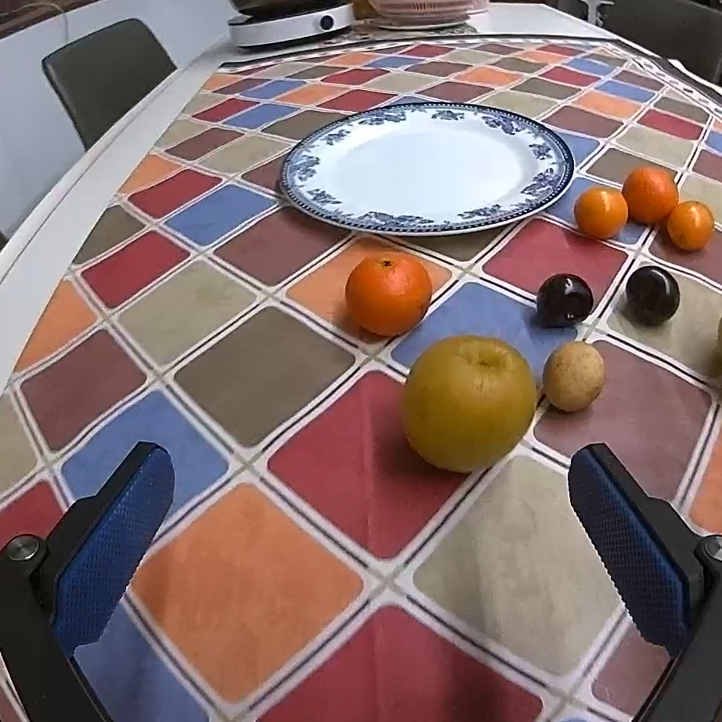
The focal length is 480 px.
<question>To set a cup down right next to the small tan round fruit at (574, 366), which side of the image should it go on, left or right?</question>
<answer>right</answer>
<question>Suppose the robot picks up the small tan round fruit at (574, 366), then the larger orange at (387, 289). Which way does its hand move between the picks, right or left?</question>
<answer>left</answer>
